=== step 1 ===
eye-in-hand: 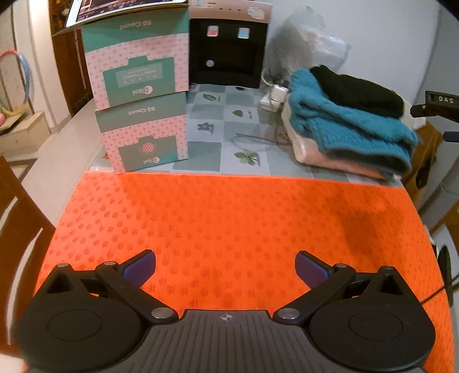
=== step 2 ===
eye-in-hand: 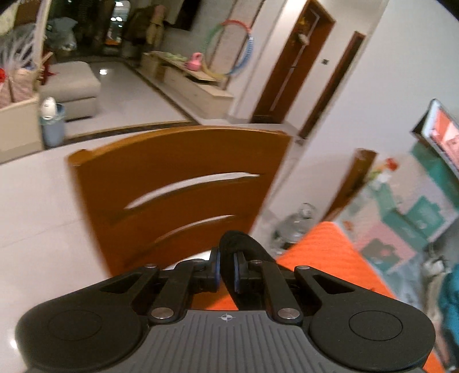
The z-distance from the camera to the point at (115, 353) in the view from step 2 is 0.04 meters.
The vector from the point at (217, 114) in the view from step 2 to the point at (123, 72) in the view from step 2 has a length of 1.62 meters.
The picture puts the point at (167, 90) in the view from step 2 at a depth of 2.44 meters.
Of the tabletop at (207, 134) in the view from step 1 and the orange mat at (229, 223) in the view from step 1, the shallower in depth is the orange mat.
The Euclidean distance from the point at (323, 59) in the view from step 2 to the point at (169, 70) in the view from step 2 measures 2.13 meters.
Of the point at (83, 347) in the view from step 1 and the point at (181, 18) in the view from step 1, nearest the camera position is the point at (83, 347) in the view from step 1.
